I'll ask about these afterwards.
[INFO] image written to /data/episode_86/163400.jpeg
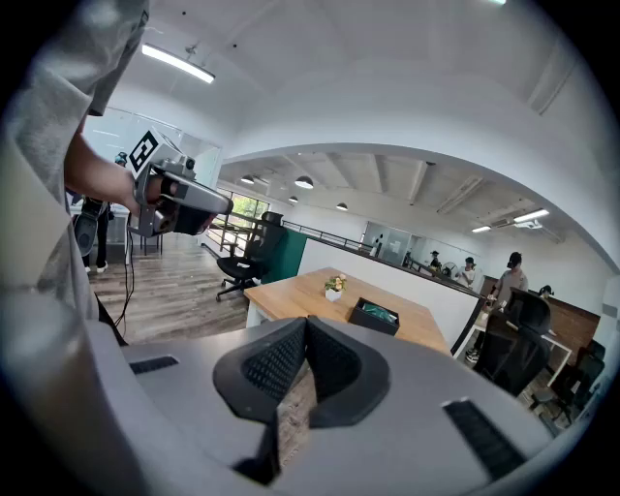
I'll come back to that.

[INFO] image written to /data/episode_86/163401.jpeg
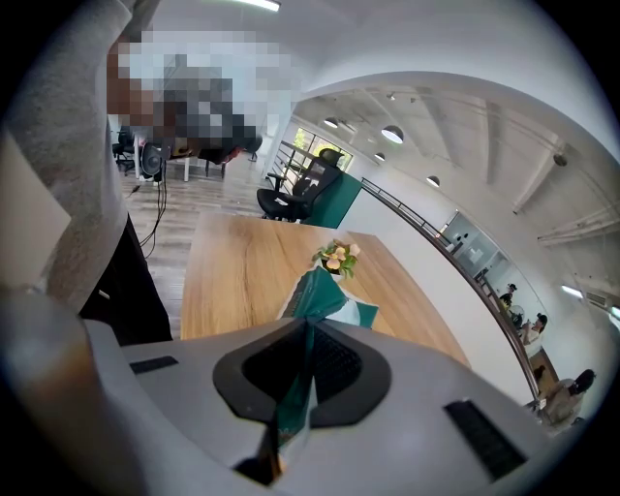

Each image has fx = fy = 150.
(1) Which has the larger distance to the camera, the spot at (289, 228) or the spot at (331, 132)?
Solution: When the spot at (289, 228) and the spot at (331, 132) are compared by camera distance, the farther is the spot at (331, 132).
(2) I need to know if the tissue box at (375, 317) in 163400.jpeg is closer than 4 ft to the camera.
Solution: Yes
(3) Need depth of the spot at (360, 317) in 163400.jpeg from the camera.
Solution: The range from the camera to the spot at (360, 317) in 163400.jpeg is 1.9 ft.
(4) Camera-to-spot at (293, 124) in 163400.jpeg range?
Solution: The estimated depth of the spot at (293, 124) in 163400.jpeg from the camera is 6.4 ft.
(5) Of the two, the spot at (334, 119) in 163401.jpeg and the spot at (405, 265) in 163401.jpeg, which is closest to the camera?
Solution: In the depth comparison of the spot at (334, 119) in 163401.jpeg and the spot at (405, 265) in 163401.jpeg, the closer one is the spot at (405, 265) in 163401.jpeg.
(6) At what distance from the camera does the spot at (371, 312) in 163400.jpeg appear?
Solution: Along the camera's viewing axis, the spot at (371, 312) in 163400.jpeg is 1.9 ft out.
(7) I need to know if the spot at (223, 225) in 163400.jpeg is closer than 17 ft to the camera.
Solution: Yes
